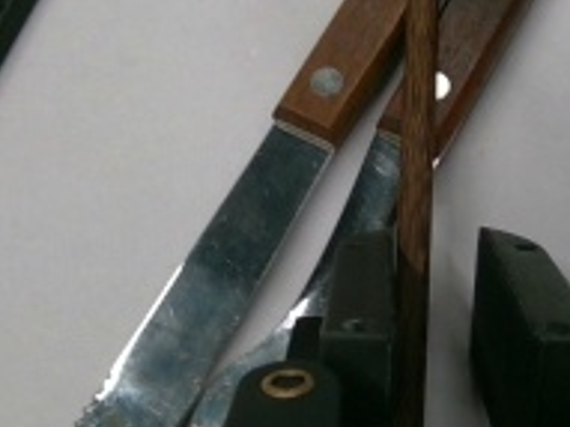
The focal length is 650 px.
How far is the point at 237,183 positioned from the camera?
0.121 meters

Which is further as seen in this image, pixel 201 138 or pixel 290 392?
pixel 201 138

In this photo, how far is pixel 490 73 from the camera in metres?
0.118

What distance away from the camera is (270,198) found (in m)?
0.118

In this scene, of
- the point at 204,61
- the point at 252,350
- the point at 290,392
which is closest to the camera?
the point at 290,392

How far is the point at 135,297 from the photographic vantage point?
0.401 ft

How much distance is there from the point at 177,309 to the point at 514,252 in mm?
61

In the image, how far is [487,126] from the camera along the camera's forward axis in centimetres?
12.1

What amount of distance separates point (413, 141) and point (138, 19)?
7.4 cm

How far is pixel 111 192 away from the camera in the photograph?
0.131m

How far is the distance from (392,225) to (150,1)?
77 mm

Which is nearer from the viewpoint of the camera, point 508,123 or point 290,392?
point 290,392

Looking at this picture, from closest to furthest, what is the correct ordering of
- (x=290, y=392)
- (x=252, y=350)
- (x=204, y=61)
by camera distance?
(x=290, y=392) → (x=252, y=350) → (x=204, y=61)

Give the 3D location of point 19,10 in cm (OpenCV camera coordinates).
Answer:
(-5.6, -4.3, 14.8)

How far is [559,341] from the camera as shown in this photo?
66 millimetres

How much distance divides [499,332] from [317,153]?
51mm

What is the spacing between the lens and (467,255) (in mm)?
113

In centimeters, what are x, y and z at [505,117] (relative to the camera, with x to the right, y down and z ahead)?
(4.2, -1.8, 12.0)

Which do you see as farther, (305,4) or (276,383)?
(305,4)

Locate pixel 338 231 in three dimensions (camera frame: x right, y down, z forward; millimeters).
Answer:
(10, 3, 114)

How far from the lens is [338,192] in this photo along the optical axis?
120 millimetres

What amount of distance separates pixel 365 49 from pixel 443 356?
0.189ft

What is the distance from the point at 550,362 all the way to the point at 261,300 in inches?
2.33
